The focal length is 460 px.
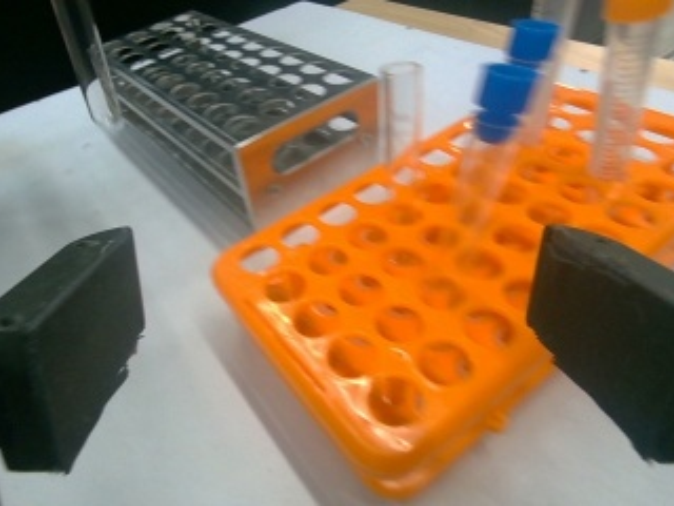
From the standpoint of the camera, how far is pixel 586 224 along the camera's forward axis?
0.20m

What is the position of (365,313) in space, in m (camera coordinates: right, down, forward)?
(0.011, 0.023, 0.179)

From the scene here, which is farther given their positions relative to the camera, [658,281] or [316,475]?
[316,475]

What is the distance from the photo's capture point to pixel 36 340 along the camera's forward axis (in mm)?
61

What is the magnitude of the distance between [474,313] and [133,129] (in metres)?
0.36

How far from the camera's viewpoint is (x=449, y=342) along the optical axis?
6.61 inches

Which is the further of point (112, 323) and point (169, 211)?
point (169, 211)

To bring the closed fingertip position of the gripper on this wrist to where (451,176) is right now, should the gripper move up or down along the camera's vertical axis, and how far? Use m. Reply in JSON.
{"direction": "up", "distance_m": 0.046}

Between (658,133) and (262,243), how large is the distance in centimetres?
21.6

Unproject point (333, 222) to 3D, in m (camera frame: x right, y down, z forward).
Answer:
(-0.002, -0.015, 0.232)

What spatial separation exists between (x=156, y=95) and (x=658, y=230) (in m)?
0.28

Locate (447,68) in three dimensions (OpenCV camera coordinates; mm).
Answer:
(103, -173, 438)

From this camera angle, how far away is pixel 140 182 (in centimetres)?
34.7

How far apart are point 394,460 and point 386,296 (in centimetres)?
6.3

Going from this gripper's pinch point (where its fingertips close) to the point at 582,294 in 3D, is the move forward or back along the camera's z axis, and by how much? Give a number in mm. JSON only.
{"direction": "back", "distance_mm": 26}

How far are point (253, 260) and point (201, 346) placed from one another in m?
0.06

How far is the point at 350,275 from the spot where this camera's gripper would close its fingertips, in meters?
0.08

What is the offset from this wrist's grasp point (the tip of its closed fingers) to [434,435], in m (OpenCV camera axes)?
(0.030, 0.050, 0.033)

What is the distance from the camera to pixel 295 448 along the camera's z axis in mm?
192

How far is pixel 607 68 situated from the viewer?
19.4cm

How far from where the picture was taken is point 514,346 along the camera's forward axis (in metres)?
0.16

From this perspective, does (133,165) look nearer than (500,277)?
No

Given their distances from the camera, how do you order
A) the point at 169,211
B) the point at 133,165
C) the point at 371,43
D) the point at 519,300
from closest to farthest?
the point at 519,300 < the point at 169,211 < the point at 133,165 < the point at 371,43

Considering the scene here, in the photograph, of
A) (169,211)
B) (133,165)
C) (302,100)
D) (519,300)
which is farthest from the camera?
(133,165)

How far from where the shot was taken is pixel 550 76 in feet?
0.75

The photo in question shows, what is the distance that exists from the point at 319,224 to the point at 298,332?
0.06 meters

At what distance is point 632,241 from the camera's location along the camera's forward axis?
0.19 meters
